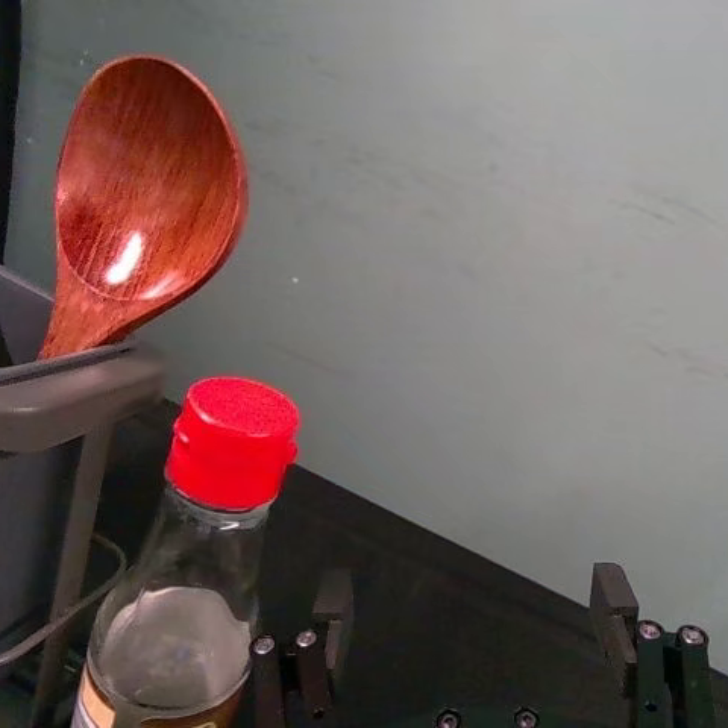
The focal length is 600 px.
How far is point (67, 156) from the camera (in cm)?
16.5
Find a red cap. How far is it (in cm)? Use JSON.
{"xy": [235, 446], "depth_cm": 13.6}
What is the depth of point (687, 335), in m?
0.622
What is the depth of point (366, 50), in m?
0.632
